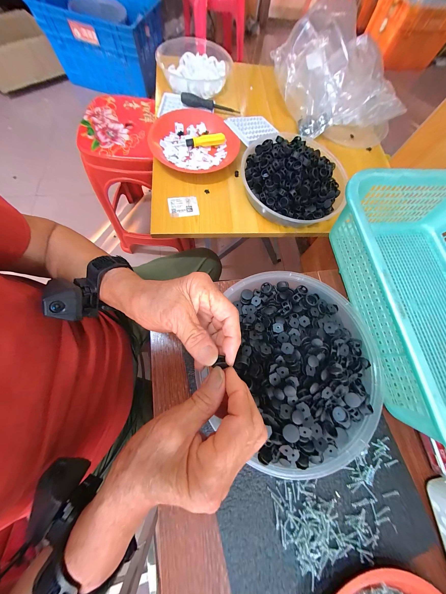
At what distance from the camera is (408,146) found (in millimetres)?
443

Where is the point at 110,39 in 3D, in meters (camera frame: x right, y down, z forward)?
(-0.543, -1.242, 0.909)

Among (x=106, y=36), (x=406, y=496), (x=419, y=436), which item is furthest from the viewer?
(x=106, y=36)

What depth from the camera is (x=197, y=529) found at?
0.22m

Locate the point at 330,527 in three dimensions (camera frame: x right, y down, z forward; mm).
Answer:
(122, 264, 216)

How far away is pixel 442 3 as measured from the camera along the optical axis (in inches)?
53.18

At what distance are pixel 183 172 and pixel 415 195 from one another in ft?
1.39

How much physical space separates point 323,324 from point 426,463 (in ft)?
0.83

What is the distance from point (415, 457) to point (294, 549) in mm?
205

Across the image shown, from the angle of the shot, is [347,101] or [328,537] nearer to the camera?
[328,537]

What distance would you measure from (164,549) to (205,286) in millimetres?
303

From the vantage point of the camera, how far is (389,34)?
1.48 metres

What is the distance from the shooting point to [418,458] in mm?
264

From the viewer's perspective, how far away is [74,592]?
0.442ft

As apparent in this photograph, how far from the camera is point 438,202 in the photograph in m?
0.35

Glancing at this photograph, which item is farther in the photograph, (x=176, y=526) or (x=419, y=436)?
(x=419, y=436)

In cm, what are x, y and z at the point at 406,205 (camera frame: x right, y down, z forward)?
(33.1, -16.5, 34.0)

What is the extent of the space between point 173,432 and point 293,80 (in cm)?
77.7

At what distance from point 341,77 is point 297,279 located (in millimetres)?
545

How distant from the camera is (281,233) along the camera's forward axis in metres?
0.40

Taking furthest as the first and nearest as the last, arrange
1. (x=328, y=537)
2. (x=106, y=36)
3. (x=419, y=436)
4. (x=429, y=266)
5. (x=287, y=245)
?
(x=106, y=36) > (x=287, y=245) > (x=429, y=266) > (x=419, y=436) > (x=328, y=537)

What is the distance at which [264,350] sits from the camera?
230 millimetres

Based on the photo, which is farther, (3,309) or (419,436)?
(419,436)
